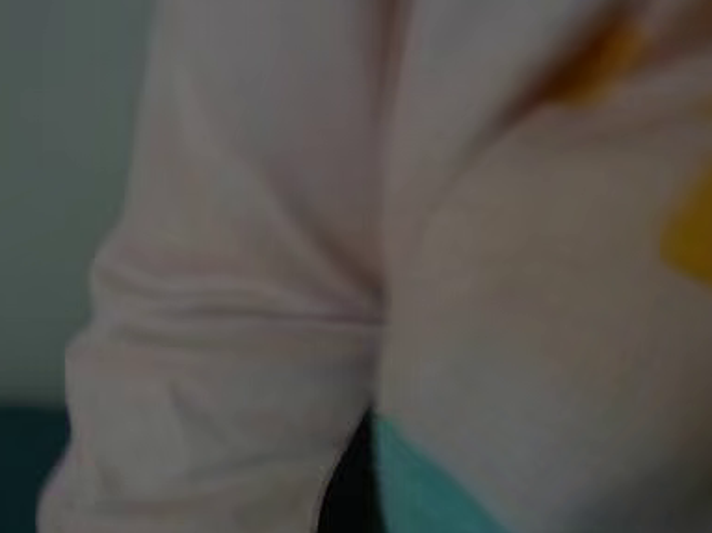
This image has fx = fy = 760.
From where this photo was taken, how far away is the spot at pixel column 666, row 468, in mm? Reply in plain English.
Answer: From where the picture was taken, the spot at pixel column 666, row 468 is about 62 mm away.
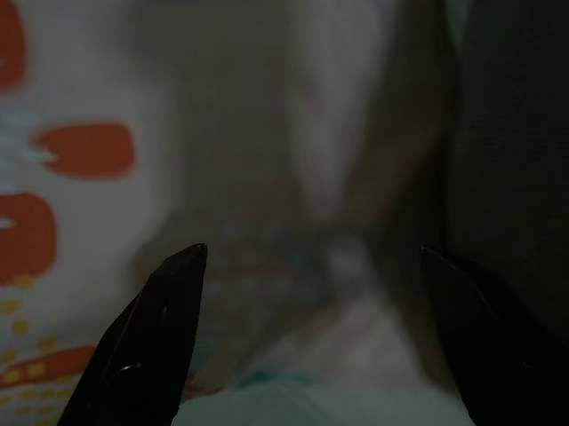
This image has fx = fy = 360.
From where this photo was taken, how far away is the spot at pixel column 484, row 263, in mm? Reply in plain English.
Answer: From where the picture was taken, the spot at pixel column 484, row 263 is about 99 mm away.
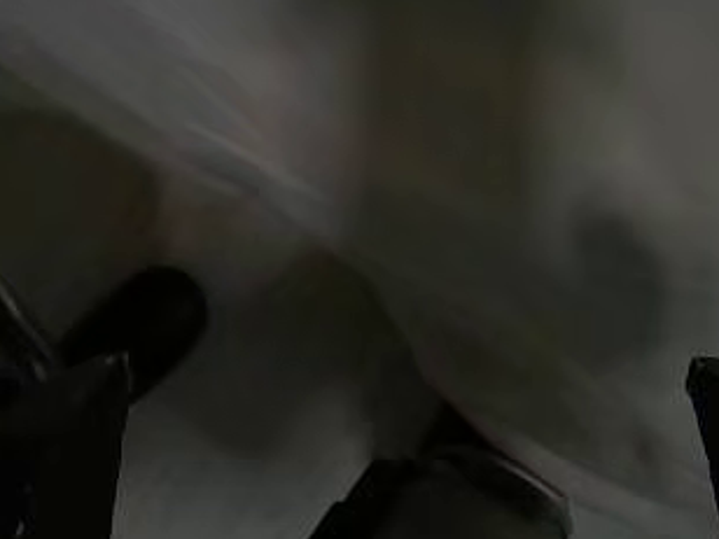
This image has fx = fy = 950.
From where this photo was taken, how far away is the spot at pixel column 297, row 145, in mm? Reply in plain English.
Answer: From where the picture was taken, the spot at pixel column 297, row 145 is about 216 mm away.
